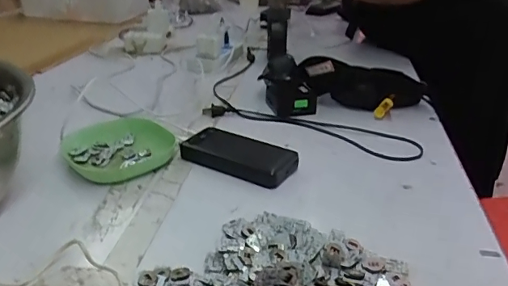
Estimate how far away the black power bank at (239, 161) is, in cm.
63.3
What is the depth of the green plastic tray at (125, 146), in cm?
64.8
